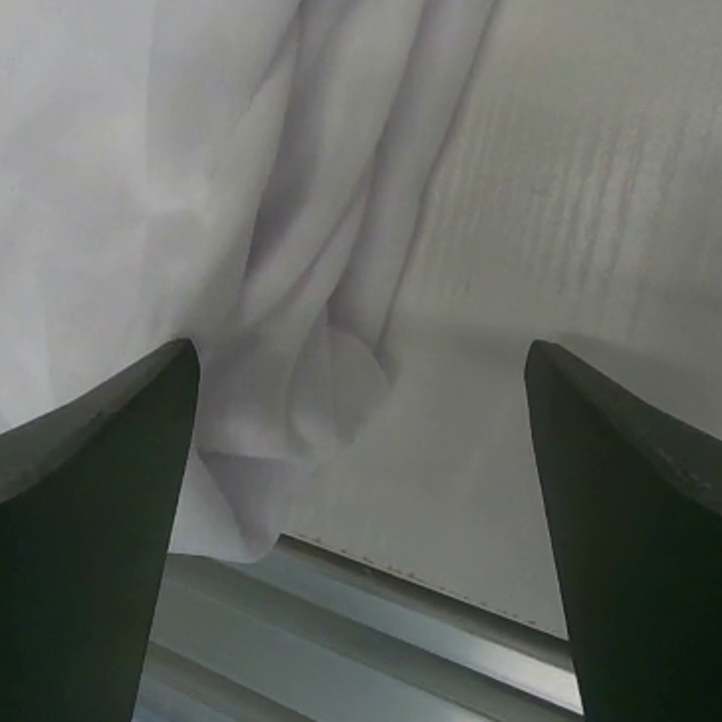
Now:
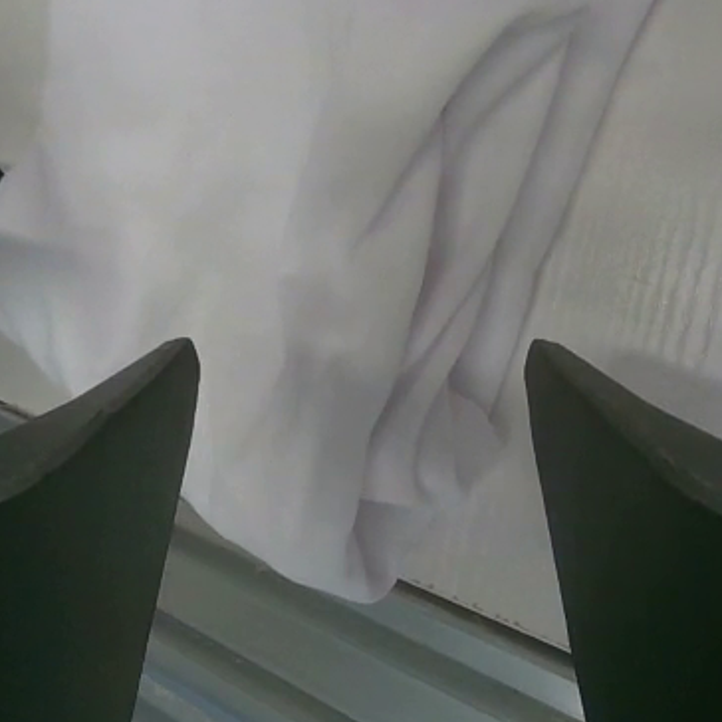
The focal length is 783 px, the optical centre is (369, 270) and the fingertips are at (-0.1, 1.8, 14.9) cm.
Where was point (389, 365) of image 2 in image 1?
[257, 300]
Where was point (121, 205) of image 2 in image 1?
out of view
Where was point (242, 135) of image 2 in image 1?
[74, 27]
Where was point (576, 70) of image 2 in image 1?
out of view
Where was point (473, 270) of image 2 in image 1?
[350, 184]
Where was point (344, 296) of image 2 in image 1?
[204, 221]
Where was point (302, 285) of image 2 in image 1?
[155, 209]
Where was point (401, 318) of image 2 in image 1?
[268, 242]
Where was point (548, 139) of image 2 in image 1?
[433, 28]
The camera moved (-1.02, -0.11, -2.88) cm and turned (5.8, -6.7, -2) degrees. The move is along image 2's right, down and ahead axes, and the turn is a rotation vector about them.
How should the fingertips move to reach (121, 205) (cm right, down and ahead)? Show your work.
Same point in image 1: out of view, so can't triangulate
Depth ≈ 26.4 cm
Right of the camera = (x - centre x) · depth / focal length = (121 - 369) · 26.4 / 783 = -8.4 cm
Down from the camera = (y - centre y) · depth / focal length = (205 - 270) · 26.4 / 783 = -2.2 cm
Offset = (right, down, depth) - fingertips = (-8.4, -2.2, 26.4) - (-0.1, 1.8, 14.9) = (-8.3, -4.0, 11.5) cm
If I closed now, would that point be between the fingertips? no
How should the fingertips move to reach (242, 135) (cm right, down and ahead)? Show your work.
Same point in image 1: (74, 27)
Lens distortion: small
Without the rotation = (74, 27) rotated by (-5.8, 6.7, 2) degrees = (187, 110)
Disparity in x = 187 - 242 = -55 px
Pixels from centre = 187 - 369 = -182 px
Depth = (focal length · move right - pixels from centre · move ahead) / disparity = (783 · (-1.02) - (-182) · (-2.88)) / (-55) = (-798.66 - 524.16) / (-55) = -1322.82 / (-55) = 24.1 cm
Right of the camera = (x - centre x) · depth / focal length = (242 - 369) · 24.1 / 783 = -3.9 cm
Down from the camera = (y - centre y) · depth / focal length = (135 - 270) · 24.1 / 783 = -4.2 cm
Offset = (right, down, depth) - fingertips = (-3.9, -4.2, 24.1) - (-0.1, 1.8, 14.9) = (-3.8, -6.0, 9.2) cm
If I closed now, would that point be between the fingertips? no
